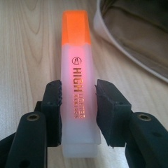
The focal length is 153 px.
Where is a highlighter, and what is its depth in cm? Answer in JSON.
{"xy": [76, 45], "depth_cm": 11.0}
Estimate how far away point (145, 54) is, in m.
0.146
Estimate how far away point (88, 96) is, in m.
0.092
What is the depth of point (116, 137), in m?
0.072
